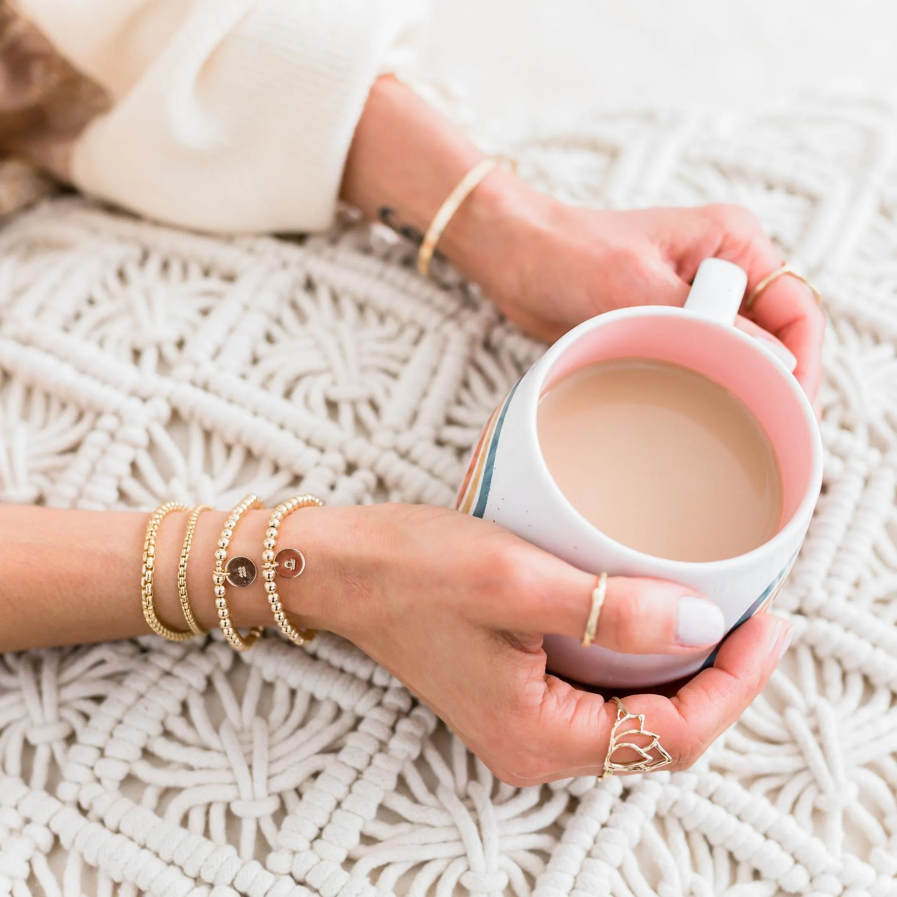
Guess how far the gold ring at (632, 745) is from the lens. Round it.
37 centimetres
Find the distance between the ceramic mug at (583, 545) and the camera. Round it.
35 centimetres
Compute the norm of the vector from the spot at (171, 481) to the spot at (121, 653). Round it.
6 centimetres
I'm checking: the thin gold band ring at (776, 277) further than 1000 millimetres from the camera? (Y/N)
N
